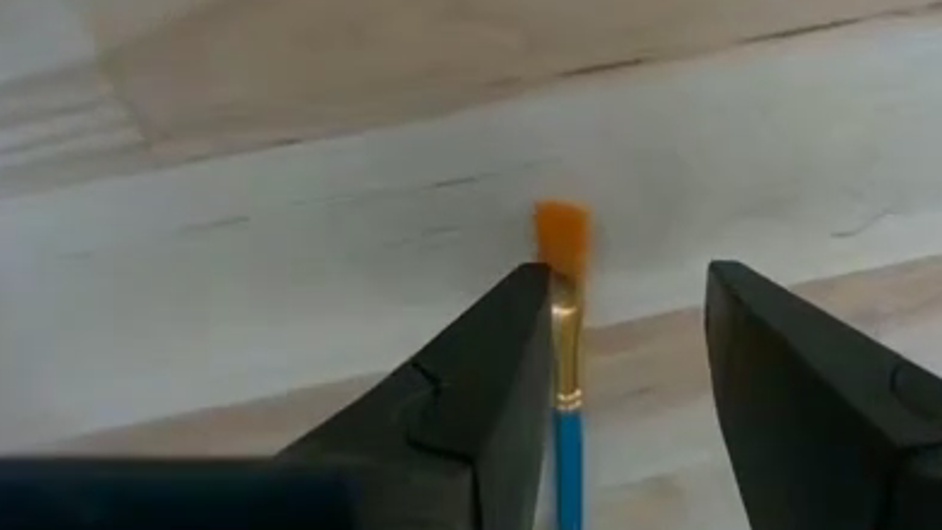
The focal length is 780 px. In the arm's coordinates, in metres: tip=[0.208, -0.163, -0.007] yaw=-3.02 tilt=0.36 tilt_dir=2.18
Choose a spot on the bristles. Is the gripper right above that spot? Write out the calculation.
Bristles: at (562, 234)
Spot straight below the gripper: (622, 251)
Offset right in the picture ≈ -0.010 m
Offset up in the picture ≈ 0.004 m
Picture right, in the arm's axes = (cos(yaw), sin(yaw)) = (cos(-3.02), sin(-3.02)) = (-0.993, -0.121)
Picture up, in the arm's axes = (-sin(yaw), cos(yaw)) = (0.121, -0.993)
Move = offset right · picture right + offset up · picture up = -0.010 · (-0.993, -0.121) + 0.004 · (0.121, -0.993) = (0.010, -0.003) m
Target = tip + move = (0.208, -0.163) + (0.010, -0.003) = (0.218, -0.166) m
Length of the move = √(0.010² + (-0.003)²) = 0.010 m
Lined up (within 0.02 m)? 0.010 < 0.02, so yes
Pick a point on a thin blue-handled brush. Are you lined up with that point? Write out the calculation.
Thin blue-handled brush: at (569, 439)
Spot straight below the gripper: (622, 251)
Offset right in the picture ≈ -0.008 m
Offset up in the picture ≈ -0.043 m
Picture right, in the arm's axes = (cos(yaw), sin(yaw)) = (cos(-3.02), sin(-3.02)) = (-0.993, -0.121)
Picture up, in the arm's axes = (-sin(yaw), cos(yaw)) = (0.121, -0.993)
Move = offset right · picture right + offset up · picture up = -0.008 · (-0.993, -0.121) + (-0.043) · (0.121, -0.993) = (0.003, 0.044) m
Target = tip + move = (0.208, -0.163) + (0.003, 0.044) = (0.211, -0.119) m
Length of the move = √(0.003² + 0.044²) = 0.044 m
Lined up (within 0.02 m)? 0.044 ≥ 0.02, so no
